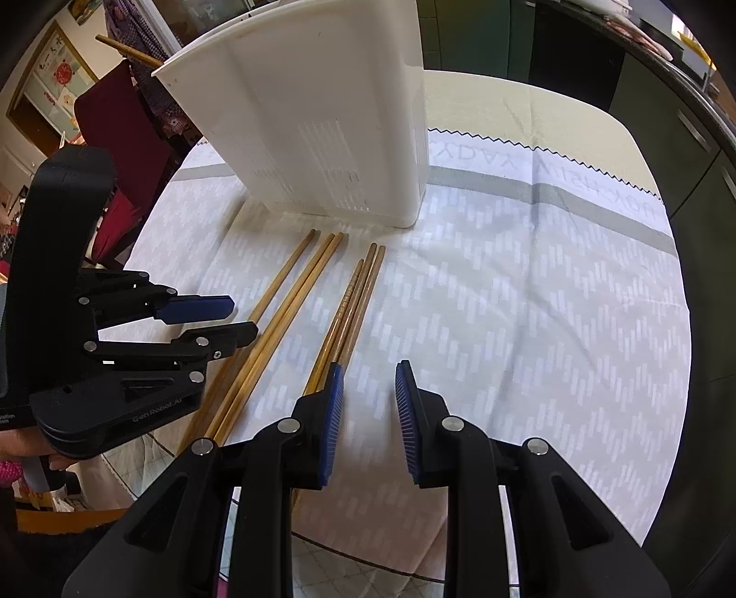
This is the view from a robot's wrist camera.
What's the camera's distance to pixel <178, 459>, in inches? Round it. 2 in.
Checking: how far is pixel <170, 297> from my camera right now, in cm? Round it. That's 15 cm.
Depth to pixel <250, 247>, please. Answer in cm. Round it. It's about 22 cm away.
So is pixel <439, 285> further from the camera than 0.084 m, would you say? Yes.
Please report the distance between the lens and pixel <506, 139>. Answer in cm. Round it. Maybe 21 cm.
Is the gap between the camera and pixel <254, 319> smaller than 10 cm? No.
